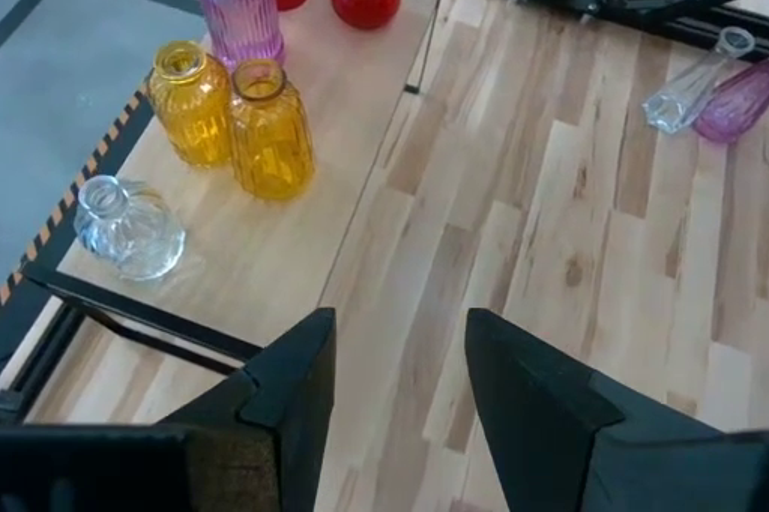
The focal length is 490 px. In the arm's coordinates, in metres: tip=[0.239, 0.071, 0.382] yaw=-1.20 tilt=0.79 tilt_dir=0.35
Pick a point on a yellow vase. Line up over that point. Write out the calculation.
Yellow vase: pixel (188, 84)
Spot straight below the gripper: (366, 441)
Error right in the picture ≈ -0.127 m
Error up in the picture ≈ 0.212 m
Picture right, in the arm's axes = (cos(yaw), sin(yaw)) = (cos(-1.20), sin(-1.20)) = (0.362, -0.932)
Picture up, in the arm's axes = (-sin(yaw), cos(yaw)) = (0.932, 0.362)
Move = error right × picture right + error up × picture up = -0.127 × (0.362, -0.932) + 0.212 × (0.932, 0.362) = (0.152, 0.195) m
Target = tip + move = (0.239, 0.071) + (0.152, 0.195) = (0.391, 0.266) m
Distance to move = √(0.152² + 0.195²) = 0.247 m
Already lined up (within 0.02 m)? 0.247 ≥ 0.02, so no
